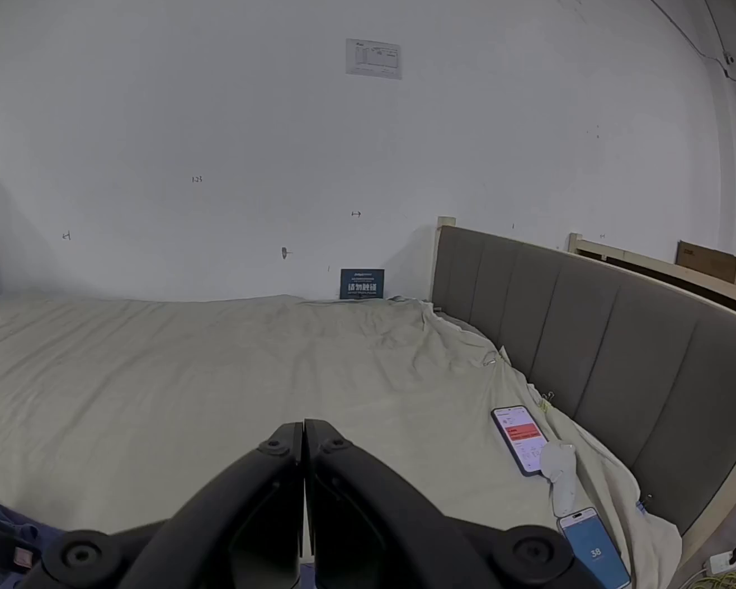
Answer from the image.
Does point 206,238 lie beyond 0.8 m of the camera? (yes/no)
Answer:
Yes.
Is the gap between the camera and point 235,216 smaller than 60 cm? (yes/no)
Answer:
No.
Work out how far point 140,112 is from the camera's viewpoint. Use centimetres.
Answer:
Roughly 86.9 cm.
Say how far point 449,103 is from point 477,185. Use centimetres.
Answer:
Roughly 36.3 cm.
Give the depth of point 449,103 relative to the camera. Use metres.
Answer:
Roughly 1.148 m.
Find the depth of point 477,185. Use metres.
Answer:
Roughly 1.274 m.
